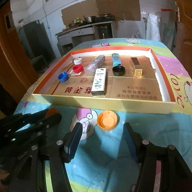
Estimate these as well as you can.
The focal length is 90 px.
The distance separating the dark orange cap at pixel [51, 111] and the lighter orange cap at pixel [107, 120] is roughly 10.5 cm.
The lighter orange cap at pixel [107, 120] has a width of 3.2 cm.
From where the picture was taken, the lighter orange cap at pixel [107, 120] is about 13.7 cm away.
